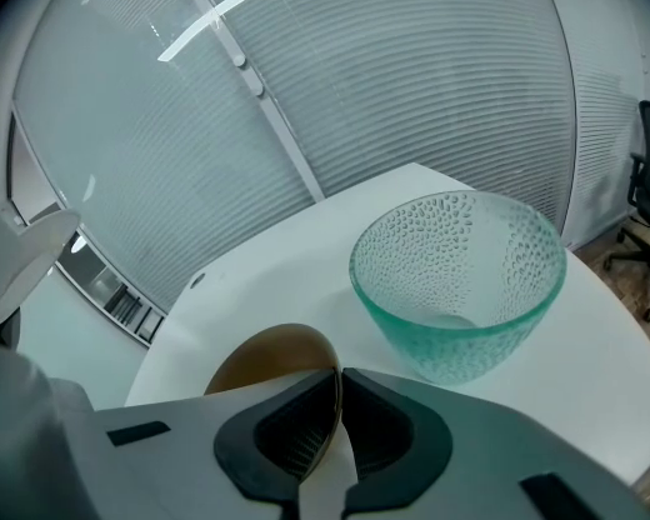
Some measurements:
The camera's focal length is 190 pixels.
How far back from the lens is the point at (403, 180)? Report lengths in centimetres.
37.2 centimetres.
Depth reading at the point at (226, 143)? Report lengths in centimetres.
48.4 centimetres.
farther from camera: the point at (233, 285) than the point at (504, 183)? Reply YES or NO.
NO.
Compared with the point at (376, 98), is the point at (335, 335) closer to the camera? Reply YES or NO.
YES.
Roughly how far is the point at (403, 180) from the point at (201, 140) in the actual scene? Report lengths in centimetres.
58.1 centimetres.
How far is the point at (201, 140) from where the picture was taken? Report lengths in centimetres.
47.1 centimetres.
Calculate the distance from the point at (233, 285) to the point at (335, 335). Report lengths in centimetres.
27.7 centimetres.
